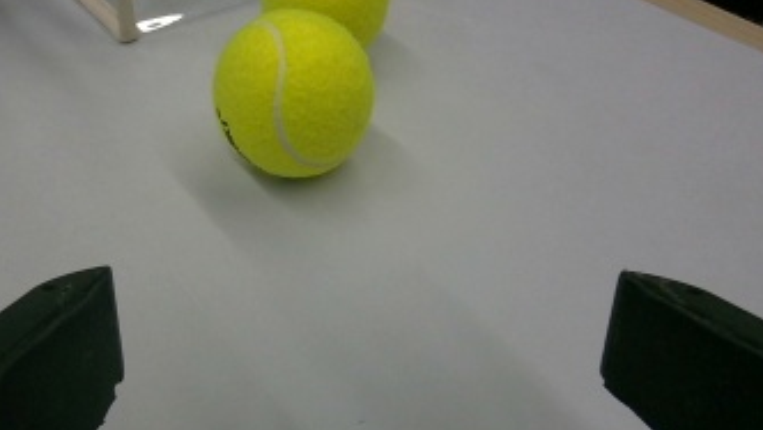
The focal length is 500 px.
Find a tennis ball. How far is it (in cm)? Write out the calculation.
Pixel: (293, 77)
Edge pixels: (294, 10), (294, 175)
Apparent size = 175 - 10 = 165 px
Actual size: about 6.2 cm
Depth = focal length * actual size / apparent size = 500 * 6.2 / 165 = 18.8 cm
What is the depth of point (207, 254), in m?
0.20
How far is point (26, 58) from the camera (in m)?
0.27
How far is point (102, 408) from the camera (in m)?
0.08
